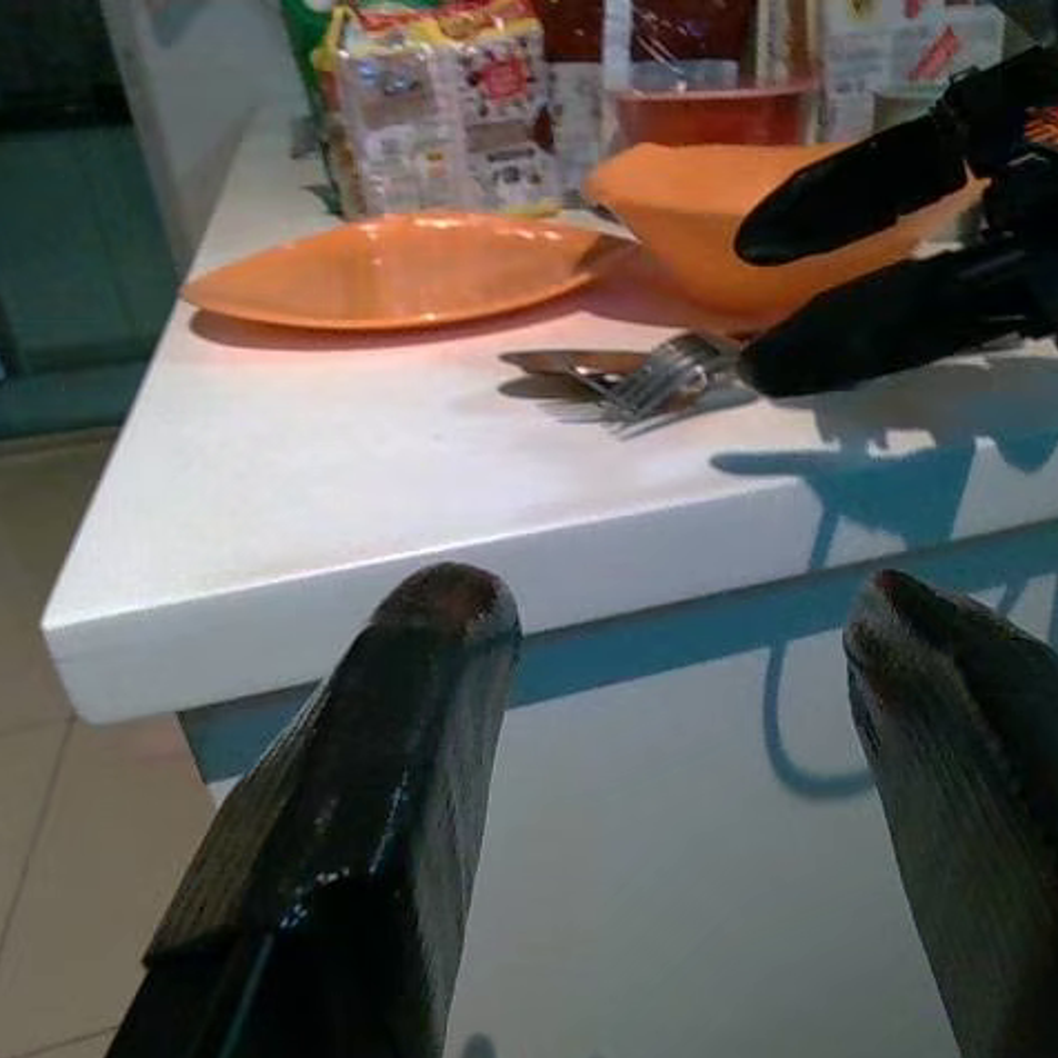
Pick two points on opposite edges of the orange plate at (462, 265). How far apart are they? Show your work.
Real span ≈ 22.2 cm
Opposite edges: (182, 291), (630, 251)
Span in pixels = √((630 - 182)² + (291 - 251)²) = 450 px
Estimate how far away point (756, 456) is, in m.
0.28
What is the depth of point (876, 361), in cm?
23.9
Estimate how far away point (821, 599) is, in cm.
31.7
